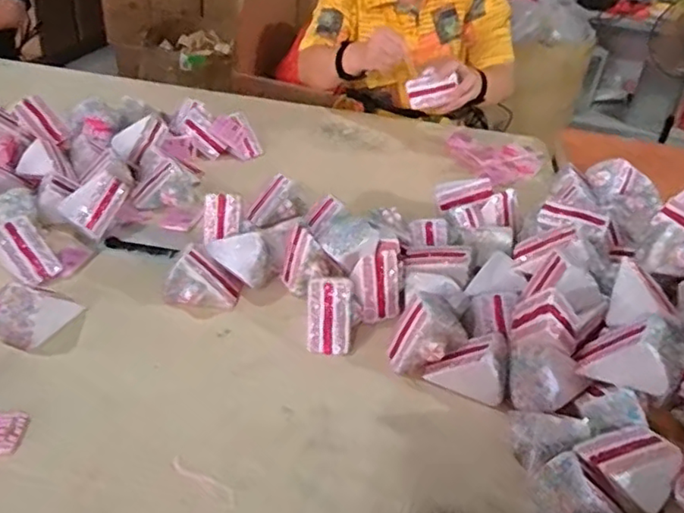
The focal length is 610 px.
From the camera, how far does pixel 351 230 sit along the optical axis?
2.657ft

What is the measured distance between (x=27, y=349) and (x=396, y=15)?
1036mm

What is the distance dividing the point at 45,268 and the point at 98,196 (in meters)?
0.130

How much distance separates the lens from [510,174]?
3.894ft

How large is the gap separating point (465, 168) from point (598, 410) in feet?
2.077

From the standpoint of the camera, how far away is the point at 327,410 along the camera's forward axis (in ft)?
2.214

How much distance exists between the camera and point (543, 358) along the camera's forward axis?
0.661m

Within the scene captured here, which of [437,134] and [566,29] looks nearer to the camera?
[437,134]

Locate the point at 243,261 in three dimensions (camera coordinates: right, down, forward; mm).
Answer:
(-129, 6, 801)

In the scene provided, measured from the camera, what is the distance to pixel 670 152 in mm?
1439

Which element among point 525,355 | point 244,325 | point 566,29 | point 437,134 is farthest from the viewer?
point 566,29

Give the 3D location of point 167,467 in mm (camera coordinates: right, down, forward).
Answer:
(-173, 209, 610)

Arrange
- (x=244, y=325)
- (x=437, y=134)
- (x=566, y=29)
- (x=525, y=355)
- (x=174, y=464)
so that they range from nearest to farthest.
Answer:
(x=174, y=464), (x=525, y=355), (x=244, y=325), (x=437, y=134), (x=566, y=29)

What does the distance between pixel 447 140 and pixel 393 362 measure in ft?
2.239

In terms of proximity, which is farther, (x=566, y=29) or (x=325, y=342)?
(x=566, y=29)

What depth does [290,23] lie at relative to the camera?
7.601ft

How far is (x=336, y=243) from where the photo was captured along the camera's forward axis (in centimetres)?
79.6

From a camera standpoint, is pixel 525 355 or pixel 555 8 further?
pixel 555 8

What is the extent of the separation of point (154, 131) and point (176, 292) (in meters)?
0.396

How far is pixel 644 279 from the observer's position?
29.33 inches

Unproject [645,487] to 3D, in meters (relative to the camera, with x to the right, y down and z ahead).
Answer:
(0.275, 0.209, 0.564)

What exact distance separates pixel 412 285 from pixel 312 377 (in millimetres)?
186

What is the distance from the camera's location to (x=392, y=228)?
88.5 centimetres
